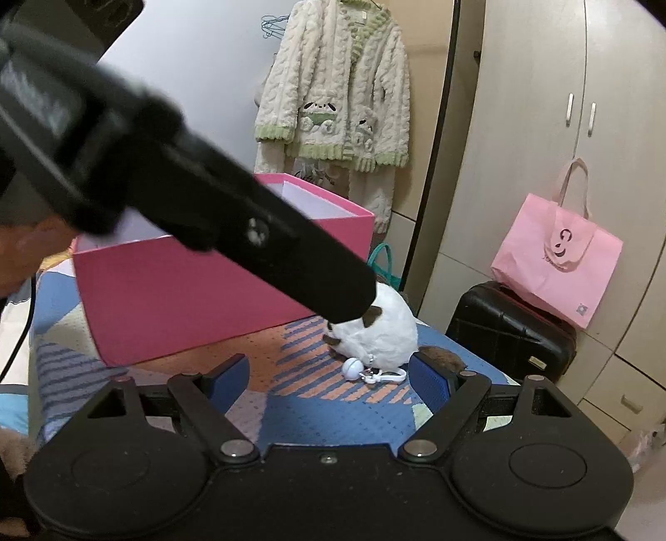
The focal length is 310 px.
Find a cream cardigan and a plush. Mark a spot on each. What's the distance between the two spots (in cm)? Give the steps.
Cream cardigan: at (337, 96), depth ≈ 84.6 cm
Plush: at (385, 333), depth ≈ 24.7 cm
Difference across the image ≈ 64.5 cm
Depth difference = 84.6 − 24.7 = 59.9 cm
Distance = √(difference across the image² + depth difference²) = √(64.5² + 59.9²) = 88.0 cm
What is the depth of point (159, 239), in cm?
19.3
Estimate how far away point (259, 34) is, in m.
1.082
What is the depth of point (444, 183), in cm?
109.9
